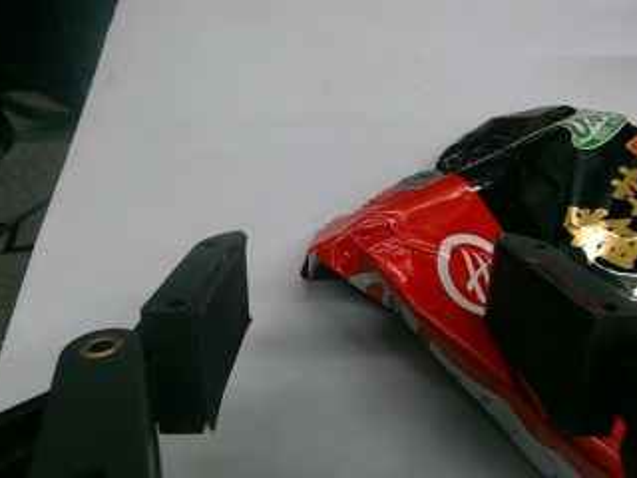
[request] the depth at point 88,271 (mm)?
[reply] 142 millimeters
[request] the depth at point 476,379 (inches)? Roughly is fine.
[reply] 4 inches
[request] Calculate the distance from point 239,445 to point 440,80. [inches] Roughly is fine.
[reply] 8 inches
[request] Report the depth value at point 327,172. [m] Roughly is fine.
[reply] 0.18 meters
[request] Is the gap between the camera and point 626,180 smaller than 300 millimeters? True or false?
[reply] True
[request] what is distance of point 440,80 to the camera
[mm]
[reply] 236 millimeters
